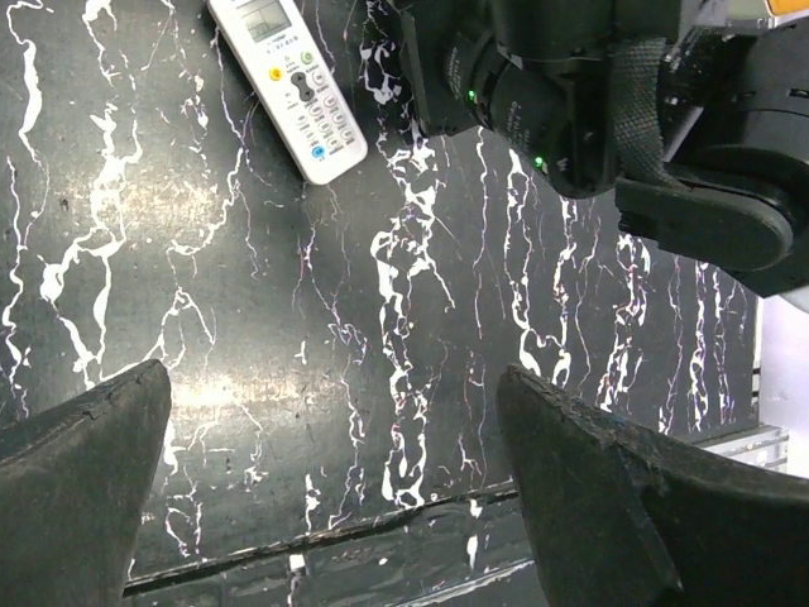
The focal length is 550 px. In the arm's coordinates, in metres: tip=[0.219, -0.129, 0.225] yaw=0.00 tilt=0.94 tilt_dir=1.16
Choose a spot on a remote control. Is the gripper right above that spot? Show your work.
Remote control: at (262, 24)
Spot straight below the gripper: (171, 323)
Error right in the image: about 0.050 m
Error up in the image: about 0.179 m
Image right, in the arm's axes = (cos(yaw), sin(yaw)) = (cos(0.00), sin(0.00)) = (1.000, 0.000)
Image up, in the arm's axes = (-sin(yaw), cos(yaw)) = (0.000, 1.000)
Move = error right * image right + error up * image up = 0.050 * (1.000, 0.000) + 0.179 * (0.000, 1.000) = (0.050, 0.179) m
Target = tip + move = (0.219, -0.129) + (0.050, 0.179) = (0.269, 0.050) m
Distance to move = sqrt(0.050^2 + 0.179^2) = 0.186 m
Lined up (within 0.02 m)? 0.186 >= 0.02, so no
